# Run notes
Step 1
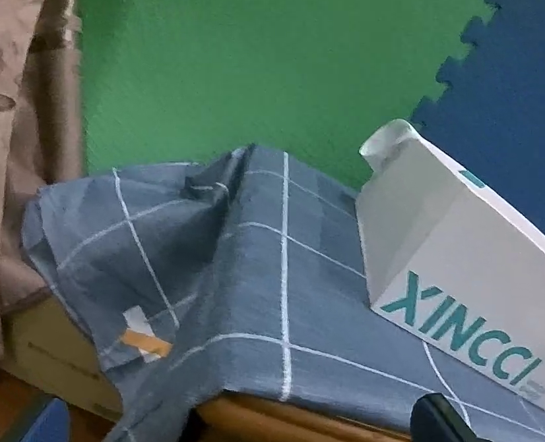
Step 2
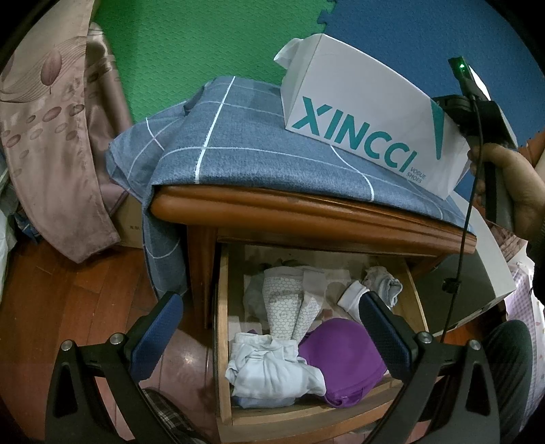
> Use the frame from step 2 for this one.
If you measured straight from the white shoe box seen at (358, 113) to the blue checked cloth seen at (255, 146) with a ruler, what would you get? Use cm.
Approximately 12.2 centimeters.
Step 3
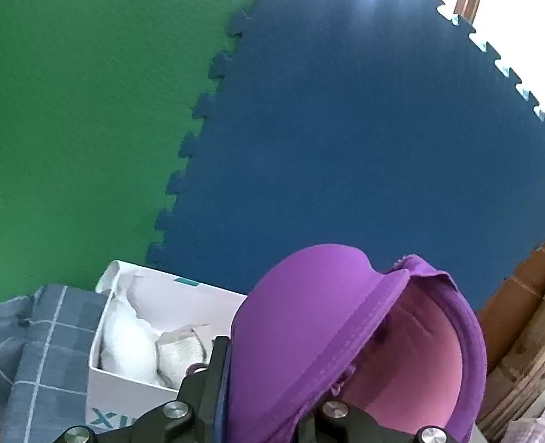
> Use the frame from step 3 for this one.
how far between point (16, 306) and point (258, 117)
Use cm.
roughly 58.0 centimeters
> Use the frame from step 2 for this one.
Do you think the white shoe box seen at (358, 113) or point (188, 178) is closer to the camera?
Pretty sure it's point (188, 178).
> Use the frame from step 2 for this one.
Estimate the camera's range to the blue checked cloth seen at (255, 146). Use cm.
15.2 centimeters.
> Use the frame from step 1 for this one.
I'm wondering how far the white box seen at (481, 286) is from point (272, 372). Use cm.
About 17.6 centimeters.
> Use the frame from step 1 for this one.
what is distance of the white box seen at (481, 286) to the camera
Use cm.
Looks like 26.3 centimeters.
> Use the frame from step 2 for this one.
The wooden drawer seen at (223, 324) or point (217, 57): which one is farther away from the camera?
I'd go with point (217, 57).
